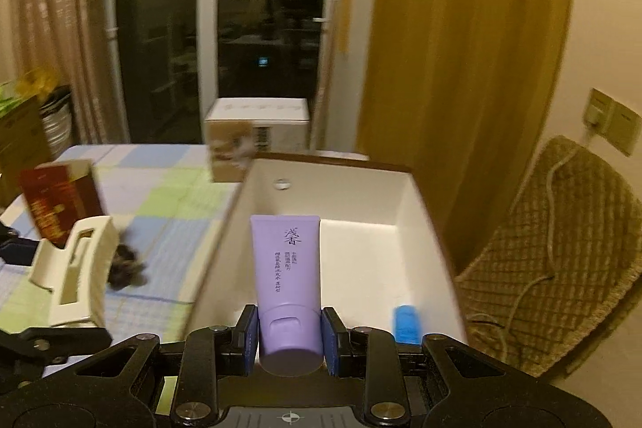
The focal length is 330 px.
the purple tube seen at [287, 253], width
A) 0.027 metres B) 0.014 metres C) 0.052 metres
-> A
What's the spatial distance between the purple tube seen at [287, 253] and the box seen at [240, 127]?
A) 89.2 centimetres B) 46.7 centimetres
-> B
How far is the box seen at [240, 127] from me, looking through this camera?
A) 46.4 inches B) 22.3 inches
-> B
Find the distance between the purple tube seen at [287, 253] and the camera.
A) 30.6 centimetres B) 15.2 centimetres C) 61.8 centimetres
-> B
